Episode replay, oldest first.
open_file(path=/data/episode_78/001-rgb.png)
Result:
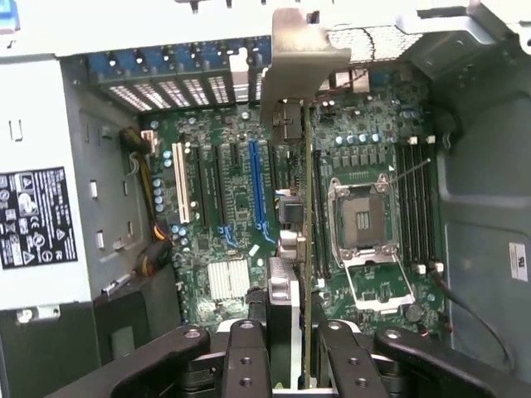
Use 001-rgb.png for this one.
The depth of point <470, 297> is 34 centimeters.
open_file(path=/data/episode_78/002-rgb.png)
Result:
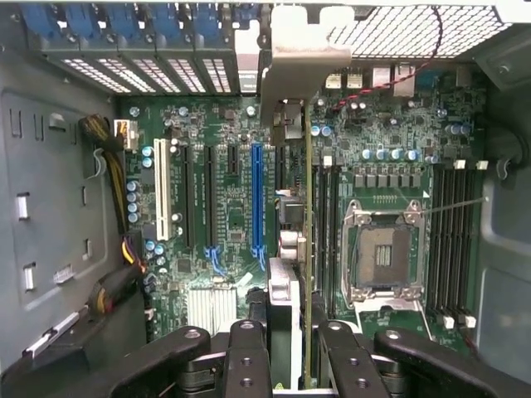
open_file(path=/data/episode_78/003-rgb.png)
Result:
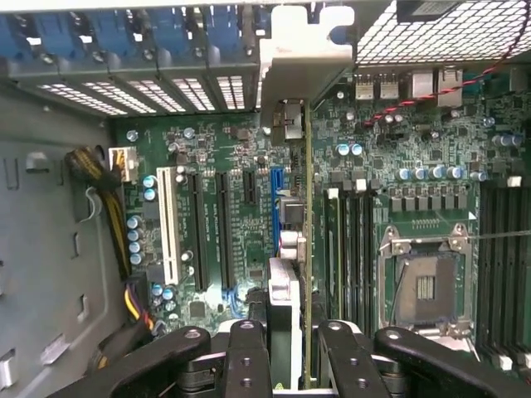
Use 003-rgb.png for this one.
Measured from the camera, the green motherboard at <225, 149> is 24 centimeters away.
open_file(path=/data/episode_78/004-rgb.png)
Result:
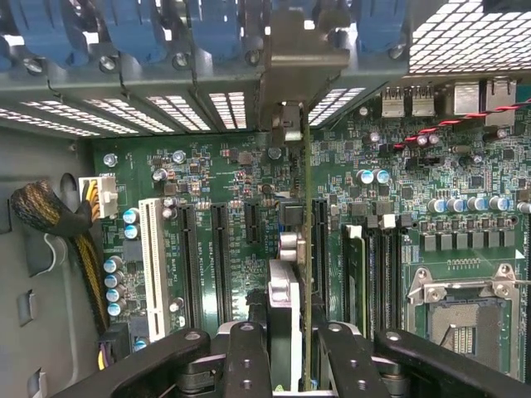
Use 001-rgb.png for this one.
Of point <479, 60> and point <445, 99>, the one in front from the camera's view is point <479, 60>.
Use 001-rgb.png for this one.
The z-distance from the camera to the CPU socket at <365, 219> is 37 centimeters.
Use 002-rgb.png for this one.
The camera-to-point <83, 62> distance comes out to 19 centimeters.
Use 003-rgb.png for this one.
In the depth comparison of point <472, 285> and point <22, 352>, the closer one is point <22, 352>.
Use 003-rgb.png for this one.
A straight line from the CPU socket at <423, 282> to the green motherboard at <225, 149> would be 19 centimeters long.
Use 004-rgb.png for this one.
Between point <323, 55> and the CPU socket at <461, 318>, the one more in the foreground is point <323, 55>.
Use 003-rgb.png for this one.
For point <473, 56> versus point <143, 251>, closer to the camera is point <473, 56>.
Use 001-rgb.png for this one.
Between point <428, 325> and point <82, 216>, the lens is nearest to point <82, 216>.
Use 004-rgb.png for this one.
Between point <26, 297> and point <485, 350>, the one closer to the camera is point <26, 297>.
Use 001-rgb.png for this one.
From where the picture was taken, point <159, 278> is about 30 centimeters away.
